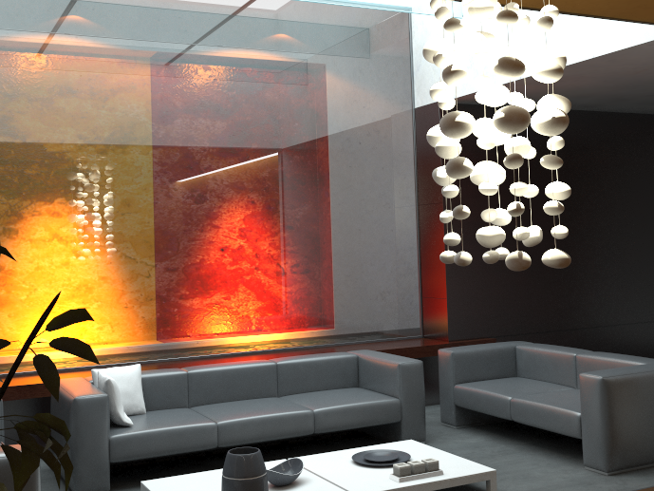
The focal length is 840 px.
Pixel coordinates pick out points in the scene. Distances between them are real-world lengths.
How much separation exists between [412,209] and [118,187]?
10.1 feet

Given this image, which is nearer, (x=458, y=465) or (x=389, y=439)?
(x=458, y=465)

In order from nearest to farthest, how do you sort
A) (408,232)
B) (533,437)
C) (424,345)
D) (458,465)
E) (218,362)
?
(458,465) < (533,437) < (218,362) < (424,345) < (408,232)

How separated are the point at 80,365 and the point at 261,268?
1.87 meters

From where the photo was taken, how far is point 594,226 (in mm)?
9336

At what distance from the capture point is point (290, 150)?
27.0ft

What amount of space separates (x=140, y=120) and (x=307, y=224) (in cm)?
190

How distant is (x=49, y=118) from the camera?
721 cm

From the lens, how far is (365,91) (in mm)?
8612

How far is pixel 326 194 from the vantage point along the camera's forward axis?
8.39 meters

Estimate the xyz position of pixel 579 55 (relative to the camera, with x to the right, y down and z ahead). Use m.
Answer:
(2.02, -1.52, 6.68)

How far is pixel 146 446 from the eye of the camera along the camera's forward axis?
577cm

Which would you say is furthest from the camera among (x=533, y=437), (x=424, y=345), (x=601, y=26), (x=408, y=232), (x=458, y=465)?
(x=408, y=232)

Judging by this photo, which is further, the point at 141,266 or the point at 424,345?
the point at 424,345

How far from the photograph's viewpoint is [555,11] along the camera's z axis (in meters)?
3.72

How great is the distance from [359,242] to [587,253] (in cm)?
263

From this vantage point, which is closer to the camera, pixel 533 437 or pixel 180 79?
pixel 533 437

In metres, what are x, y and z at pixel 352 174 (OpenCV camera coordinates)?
(0.26, -0.72, 8.53)

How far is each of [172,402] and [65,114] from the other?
105 inches

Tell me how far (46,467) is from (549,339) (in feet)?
17.1

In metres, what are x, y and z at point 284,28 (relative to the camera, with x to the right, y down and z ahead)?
(-0.42, -2.14, 8.21)

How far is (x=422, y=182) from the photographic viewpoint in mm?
8763

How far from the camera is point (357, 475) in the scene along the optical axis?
212 inches
